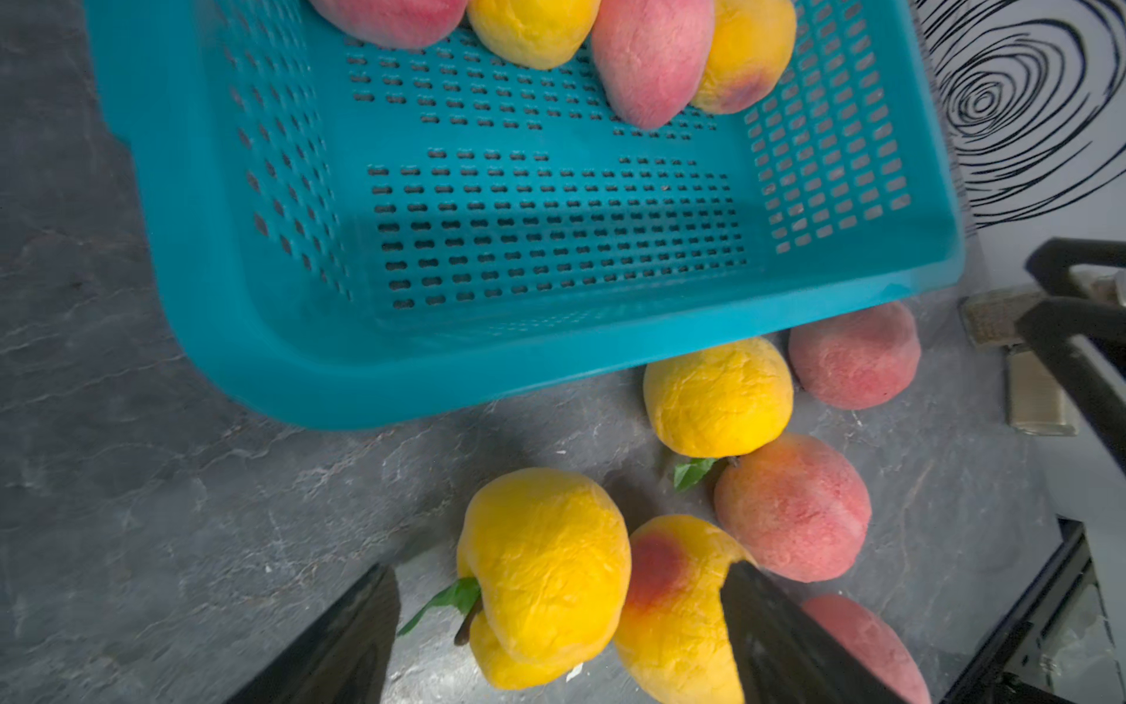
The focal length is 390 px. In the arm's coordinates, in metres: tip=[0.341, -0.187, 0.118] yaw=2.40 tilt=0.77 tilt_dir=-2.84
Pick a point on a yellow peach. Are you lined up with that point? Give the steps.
Yellow peach: at (543, 567)
Going straight down, the gripper lands at: (496, 530)
Error right in the picture ≈ 0.012 m
Error up in the picture ≈ -0.009 m
Picture right, in the arm's axes = (cos(yaw), sin(yaw)) = (cos(2.40), sin(2.40)) = (-0.737, 0.675)
Picture up, in the arm's axes = (-sin(yaw), cos(yaw)) = (-0.675, -0.737)
Move = error right * picture right + error up * picture up = 0.012 * (-0.737, 0.675) + (-0.009) * (-0.675, -0.737) = (-0.003, 0.015) m
Goal = tip + move = (0.341, -0.187) + (-0.003, 0.015) = (0.338, -0.172) m
Length of the move = sqrt((-0.003)^2 + 0.015^2) = 0.015 m
Lined up (within 0.02 m)? 0.015 < 0.02, so yes
